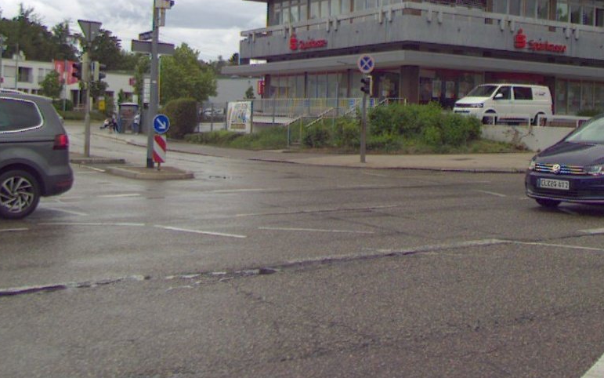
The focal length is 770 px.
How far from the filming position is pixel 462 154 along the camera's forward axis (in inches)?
1032

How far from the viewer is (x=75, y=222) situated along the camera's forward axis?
10.7m

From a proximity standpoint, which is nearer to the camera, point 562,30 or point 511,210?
point 511,210

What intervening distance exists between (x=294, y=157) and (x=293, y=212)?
15.7 m

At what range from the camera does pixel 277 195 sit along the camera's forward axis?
13.0m

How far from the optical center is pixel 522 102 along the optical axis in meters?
35.5

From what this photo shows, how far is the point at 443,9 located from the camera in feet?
131

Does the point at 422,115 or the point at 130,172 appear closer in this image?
the point at 130,172

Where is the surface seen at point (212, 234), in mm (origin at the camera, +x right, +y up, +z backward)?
(-1042, -496, -9042)

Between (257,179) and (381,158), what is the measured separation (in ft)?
31.9

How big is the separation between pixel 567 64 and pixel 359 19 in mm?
12018

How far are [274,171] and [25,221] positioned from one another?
29.8 ft

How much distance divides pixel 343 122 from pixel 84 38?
11638 millimetres

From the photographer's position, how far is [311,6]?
47268 mm

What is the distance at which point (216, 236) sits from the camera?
8932mm

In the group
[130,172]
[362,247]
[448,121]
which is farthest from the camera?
[448,121]

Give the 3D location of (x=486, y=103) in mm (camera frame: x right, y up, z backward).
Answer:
(8249, 3727, -34871)

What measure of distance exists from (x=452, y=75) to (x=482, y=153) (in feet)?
65.4

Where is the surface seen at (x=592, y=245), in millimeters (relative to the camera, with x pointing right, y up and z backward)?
(3133, -570, -8567)

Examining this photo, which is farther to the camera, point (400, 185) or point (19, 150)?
point (400, 185)

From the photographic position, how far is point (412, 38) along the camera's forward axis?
39097mm

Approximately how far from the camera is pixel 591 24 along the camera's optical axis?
145 ft

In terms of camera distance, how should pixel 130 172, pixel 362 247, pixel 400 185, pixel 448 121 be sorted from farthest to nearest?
pixel 448 121 → pixel 130 172 → pixel 400 185 → pixel 362 247
